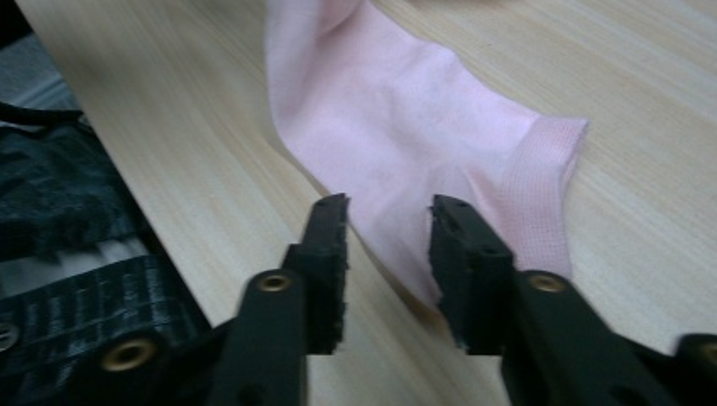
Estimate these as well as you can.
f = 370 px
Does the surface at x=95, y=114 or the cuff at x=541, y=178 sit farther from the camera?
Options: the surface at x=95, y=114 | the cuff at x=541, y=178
the surface at x=95, y=114
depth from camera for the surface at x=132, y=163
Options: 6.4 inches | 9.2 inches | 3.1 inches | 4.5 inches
6.4 inches
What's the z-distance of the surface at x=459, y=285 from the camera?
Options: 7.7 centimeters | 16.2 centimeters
7.7 centimeters
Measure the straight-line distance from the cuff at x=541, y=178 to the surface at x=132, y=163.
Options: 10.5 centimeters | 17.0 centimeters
17.0 centimeters
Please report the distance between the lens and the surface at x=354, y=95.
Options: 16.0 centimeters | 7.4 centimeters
16.0 centimeters
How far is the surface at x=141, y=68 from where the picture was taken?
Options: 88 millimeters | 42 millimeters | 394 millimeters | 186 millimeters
186 millimeters
